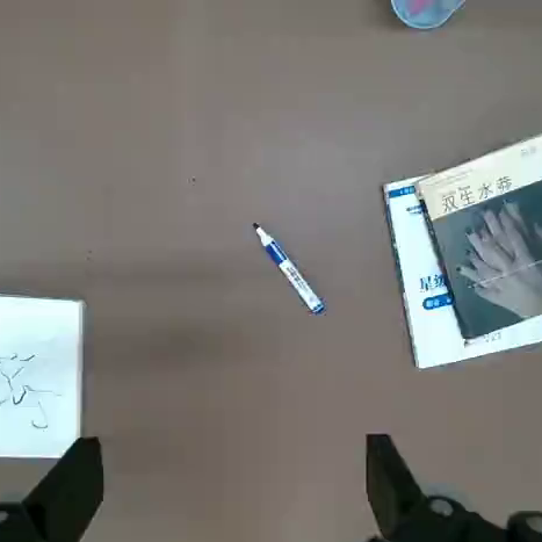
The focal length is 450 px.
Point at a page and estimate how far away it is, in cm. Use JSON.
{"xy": [20, 342], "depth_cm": 55.4}
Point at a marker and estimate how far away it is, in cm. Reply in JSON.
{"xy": [269, 244], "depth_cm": 54.8}
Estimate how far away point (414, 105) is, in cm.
53.7
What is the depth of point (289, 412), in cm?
58.8
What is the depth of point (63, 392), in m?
0.566
